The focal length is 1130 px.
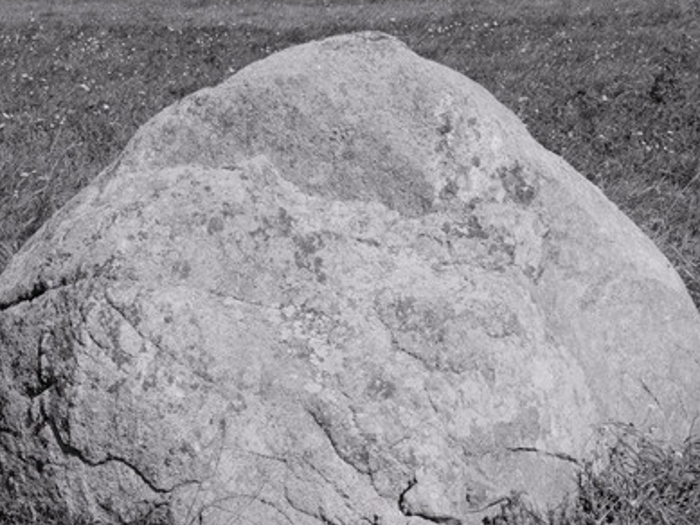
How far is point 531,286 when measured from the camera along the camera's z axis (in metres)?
3.91

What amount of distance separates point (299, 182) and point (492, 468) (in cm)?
119

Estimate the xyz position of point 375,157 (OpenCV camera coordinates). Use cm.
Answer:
(9, -37, 402)

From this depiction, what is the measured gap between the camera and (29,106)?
28.5 ft

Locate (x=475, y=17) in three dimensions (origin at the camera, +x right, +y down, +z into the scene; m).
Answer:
(1.47, -2.88, 13.32)

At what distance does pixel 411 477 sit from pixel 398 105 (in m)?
1.37

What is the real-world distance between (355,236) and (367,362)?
478 millimetres

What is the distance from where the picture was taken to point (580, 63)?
33.9 ft

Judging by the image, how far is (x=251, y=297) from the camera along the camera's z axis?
363cm

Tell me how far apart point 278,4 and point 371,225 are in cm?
1107

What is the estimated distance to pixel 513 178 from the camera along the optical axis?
4051mm

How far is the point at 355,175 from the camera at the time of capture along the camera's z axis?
13.2 feet

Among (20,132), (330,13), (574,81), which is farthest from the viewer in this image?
(330,13)

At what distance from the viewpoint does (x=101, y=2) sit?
14297mm

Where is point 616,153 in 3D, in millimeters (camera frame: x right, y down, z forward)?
(1867, -767, 8052)

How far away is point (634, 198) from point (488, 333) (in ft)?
11.4

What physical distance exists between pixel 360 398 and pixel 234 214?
0.75 meters

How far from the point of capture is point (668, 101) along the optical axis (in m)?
9.00

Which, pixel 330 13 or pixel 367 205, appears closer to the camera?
pixel 367 205

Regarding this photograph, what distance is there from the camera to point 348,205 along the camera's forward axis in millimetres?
3925

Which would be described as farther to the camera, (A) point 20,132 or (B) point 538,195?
(A) point 20,132

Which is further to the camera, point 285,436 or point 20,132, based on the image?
point 20,132

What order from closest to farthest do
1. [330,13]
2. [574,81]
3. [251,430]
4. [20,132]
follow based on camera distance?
[251,430]
[20,132]
[574,81]
[330,13]
